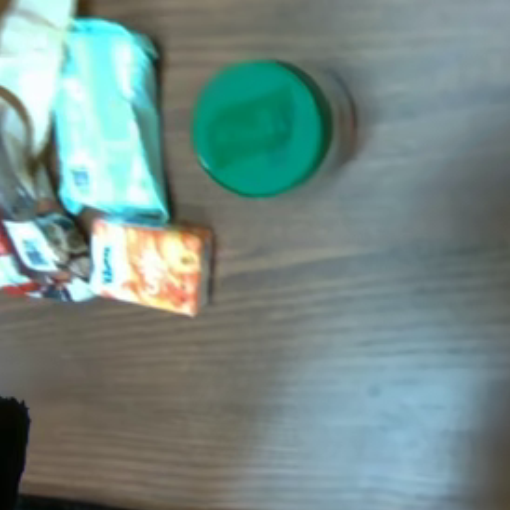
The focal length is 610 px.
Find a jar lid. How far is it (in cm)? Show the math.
Location: (263, 127)
Edges: (192, 129), (332, 129)
Apparent size = 332 - 192 = 140 px
Real size ≈ 6.8 cm
Depth = focal length × real size / apparent size = 610 × 6.8 / 140 = 29.6 cm
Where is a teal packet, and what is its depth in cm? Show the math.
Location: (105, 108)
Edges: (99, 19), (115, 217)
Apparent size = √((115 - 99)² + (217 - 19)²) = 199 px
Real size ≈ 12.7 cm
Depth = focal length × real size / apparent size = 610 × 12.7 / 199 = 38.9 cm
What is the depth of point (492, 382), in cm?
36.0
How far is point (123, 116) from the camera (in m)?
0.37
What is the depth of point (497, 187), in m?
0.34
